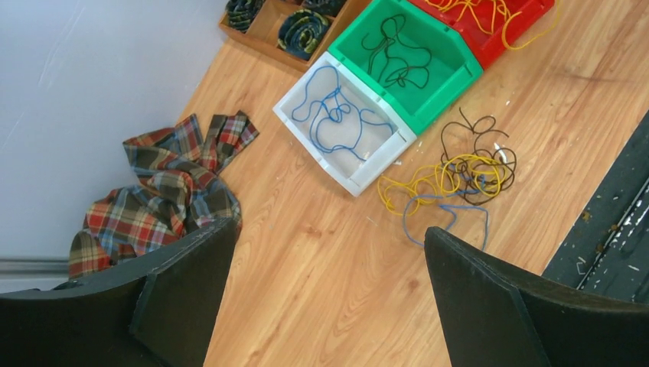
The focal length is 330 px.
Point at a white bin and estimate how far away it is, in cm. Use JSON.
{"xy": [325, 112], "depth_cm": 54.8}
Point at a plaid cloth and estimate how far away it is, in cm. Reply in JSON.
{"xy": [151, 212], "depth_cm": 60.2}
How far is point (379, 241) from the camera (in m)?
0.47
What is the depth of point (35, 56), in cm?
48.5
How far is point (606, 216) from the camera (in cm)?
37.4
